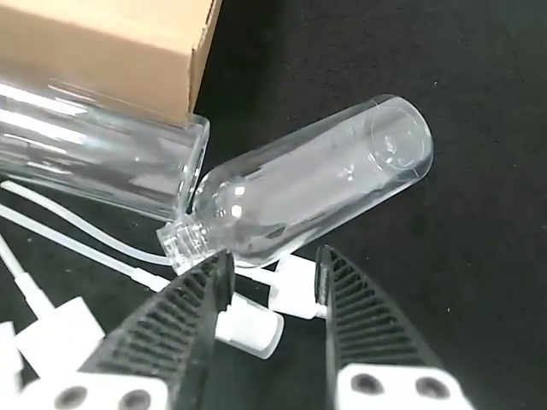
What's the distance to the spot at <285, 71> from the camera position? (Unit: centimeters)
Roughly 19.2 centimeters.
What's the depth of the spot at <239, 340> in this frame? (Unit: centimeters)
Its depth is about 15.1 centimeters.
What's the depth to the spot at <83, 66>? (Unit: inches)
Close to 5.7 inches.
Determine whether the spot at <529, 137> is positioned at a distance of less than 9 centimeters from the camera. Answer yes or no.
no
